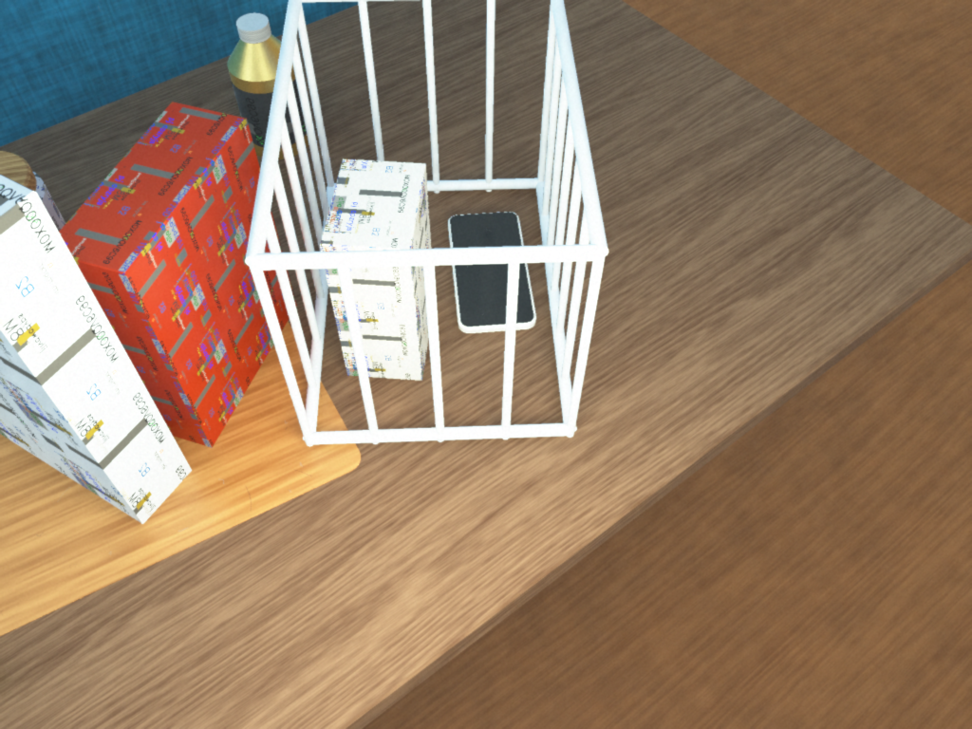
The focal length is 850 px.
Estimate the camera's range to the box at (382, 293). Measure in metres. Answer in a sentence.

The distance between the lens and the box at (382, 293) is 0.635 m.

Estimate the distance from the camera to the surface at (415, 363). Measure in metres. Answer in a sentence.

In this image, the depth of the surface at (415, 363) is roughly 0.703 m.

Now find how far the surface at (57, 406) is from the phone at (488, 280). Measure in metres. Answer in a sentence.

The phone at (488, 280) and the surface at (57, 406) sit about 0.389 m from each other.

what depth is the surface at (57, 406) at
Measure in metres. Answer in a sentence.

From the lens, the surface at (57, 406) is about 0.512 m away.

